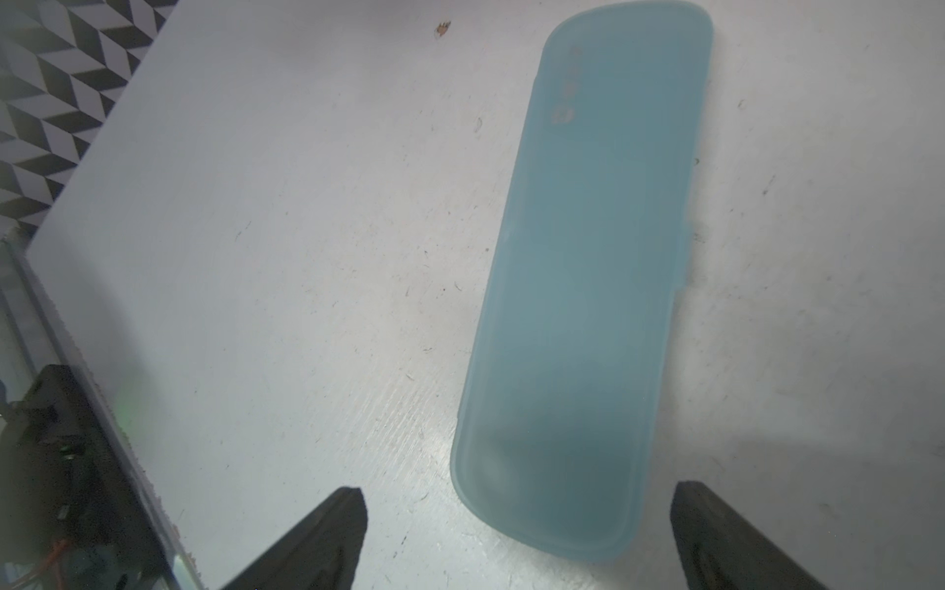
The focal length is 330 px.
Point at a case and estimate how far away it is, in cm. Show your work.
Pixel: (588, 286)
Edge pixels: (494, 255), (680, 290)
Span in pixels = √((680 − 494)² + (290 − 255)²) = 189 px
Real span ≈ 8.0 cm
Depth = focal length × real span / span in pixels = 330 × 8.0 / 189 = 14.0 cm
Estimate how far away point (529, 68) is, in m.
0.18
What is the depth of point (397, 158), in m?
0.19
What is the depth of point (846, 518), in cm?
10.5
